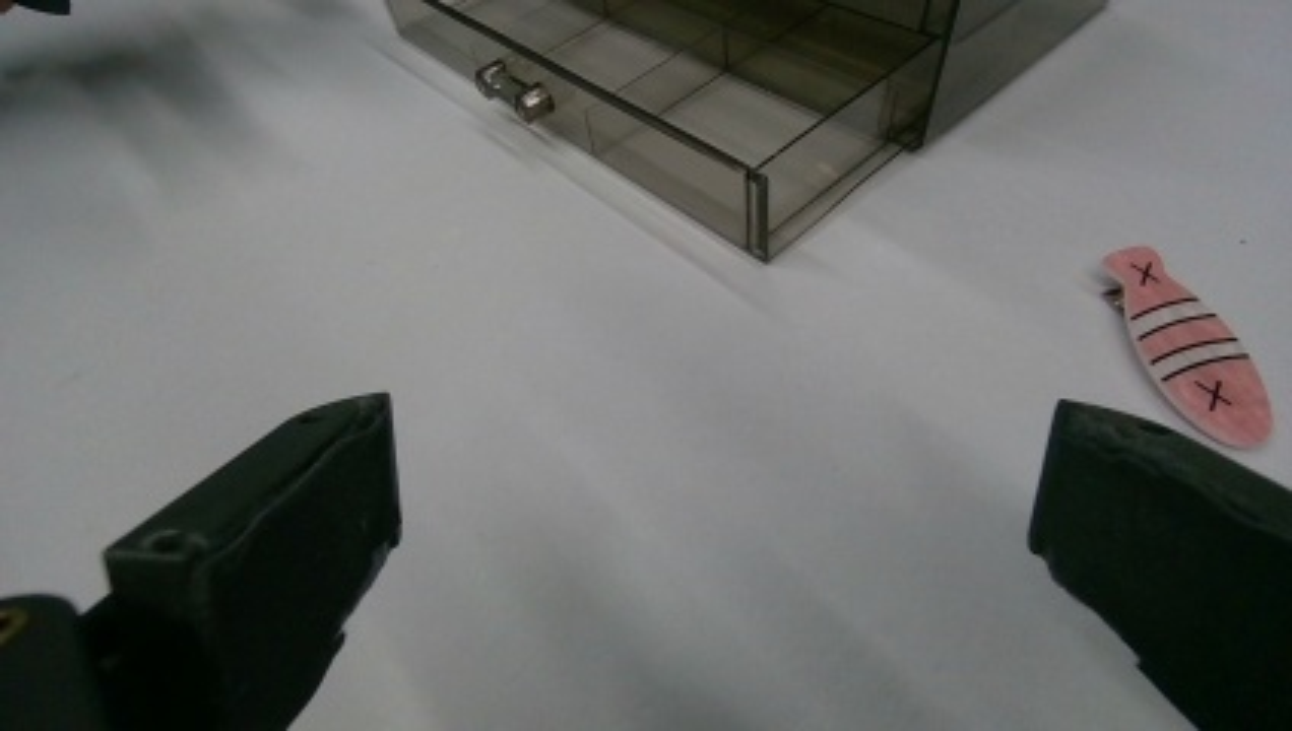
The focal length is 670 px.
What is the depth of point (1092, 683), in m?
0.118
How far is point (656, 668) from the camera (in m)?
0.128
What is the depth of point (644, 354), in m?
0.176
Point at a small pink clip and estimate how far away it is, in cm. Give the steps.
Pixel: (1183, 342)
Endpoints: (1122, 250), (1252, 445)
Apparent size = √((1252 - 1122)² + (445 - 250)²) = 234 px
True size ≈ 5.6 cm
Distance from the camera = focal length × true size / apparent size = 670 × 5.6 / 234 = 16.0 cm
